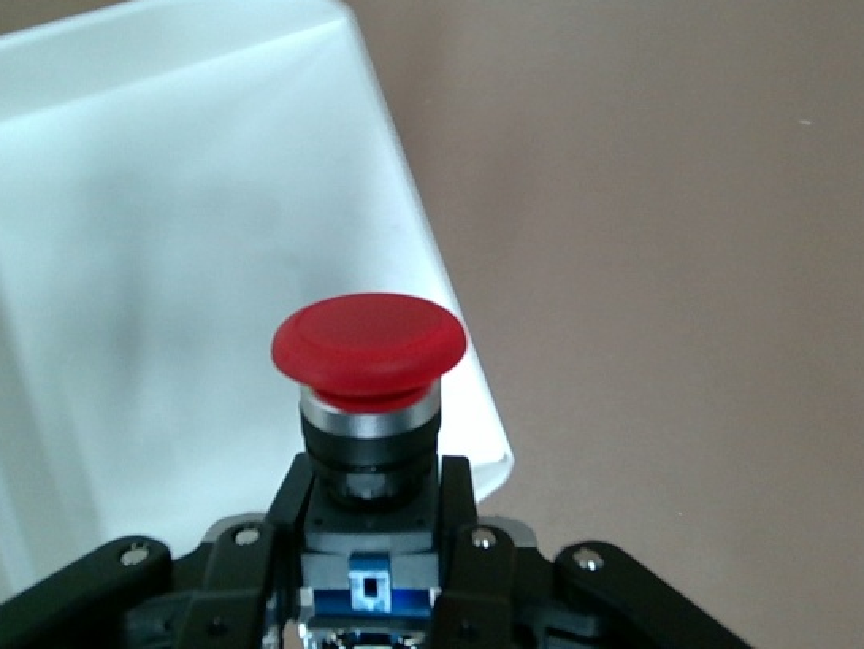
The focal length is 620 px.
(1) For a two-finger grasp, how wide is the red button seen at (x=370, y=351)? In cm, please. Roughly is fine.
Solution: About 4 cm.
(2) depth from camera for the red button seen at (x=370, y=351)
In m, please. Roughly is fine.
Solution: I'd estimate 0.12 m.
